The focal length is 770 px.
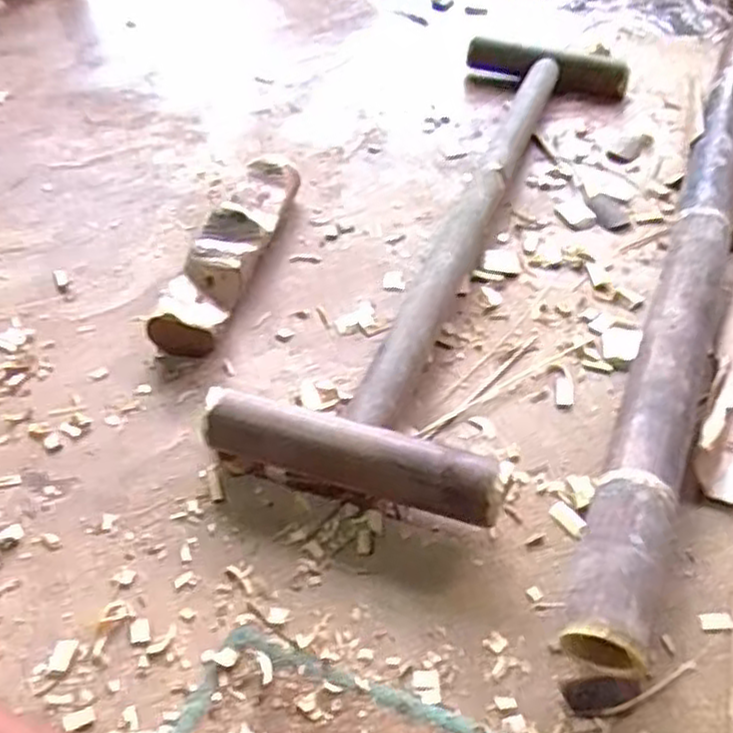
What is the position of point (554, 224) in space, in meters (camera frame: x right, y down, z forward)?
(0.232, -0.175, 0.930)

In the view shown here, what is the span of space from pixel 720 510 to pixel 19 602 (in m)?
0.573

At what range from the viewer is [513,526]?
651 mm

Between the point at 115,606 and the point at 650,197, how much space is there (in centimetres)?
76.7

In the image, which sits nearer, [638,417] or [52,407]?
[638,417]

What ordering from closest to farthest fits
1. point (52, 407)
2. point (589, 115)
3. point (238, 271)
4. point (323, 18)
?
point (52, 407) < point (238, 271) < point (589, 115) < point (323, 18)

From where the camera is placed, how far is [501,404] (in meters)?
0.742

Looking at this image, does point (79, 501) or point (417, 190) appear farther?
point (417, 190)

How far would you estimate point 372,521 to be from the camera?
653 millimetres

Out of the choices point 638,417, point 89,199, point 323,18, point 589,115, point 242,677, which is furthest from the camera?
point 323,18

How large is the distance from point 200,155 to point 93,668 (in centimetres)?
66.9

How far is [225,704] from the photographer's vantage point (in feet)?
1.833

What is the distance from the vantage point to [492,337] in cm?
79.8

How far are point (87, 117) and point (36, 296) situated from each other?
360mm

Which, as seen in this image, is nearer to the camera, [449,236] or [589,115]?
[449,236]

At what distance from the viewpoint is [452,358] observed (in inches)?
30.59

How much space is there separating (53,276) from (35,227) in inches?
3.96

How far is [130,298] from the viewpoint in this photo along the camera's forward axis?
0.844 m

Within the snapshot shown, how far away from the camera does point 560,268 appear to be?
871 mm

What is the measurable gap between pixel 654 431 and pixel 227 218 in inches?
19.68

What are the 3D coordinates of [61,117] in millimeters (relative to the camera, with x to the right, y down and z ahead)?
(-429, -352, 1103)

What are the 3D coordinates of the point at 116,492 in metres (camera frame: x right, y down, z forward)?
(-0.212, 0.107, 0.677)

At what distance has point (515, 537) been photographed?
64.4 centimetres
